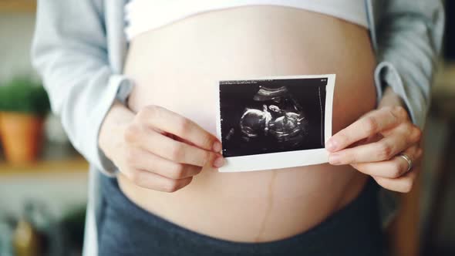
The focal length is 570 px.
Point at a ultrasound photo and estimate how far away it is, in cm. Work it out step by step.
Pixel: (274, 121)
Edges: (219, 136), (330, 106)
Apparent size = √((330 - 219)² + (136 - 106)²) = 115 px
True size ≈ 10.8 cm
Distance = focal length · true size / apparent size = 570 · 10.8 / 115 = 53.5 cm
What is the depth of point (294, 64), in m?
0.576
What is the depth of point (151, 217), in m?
0.605
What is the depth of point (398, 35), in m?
0.707
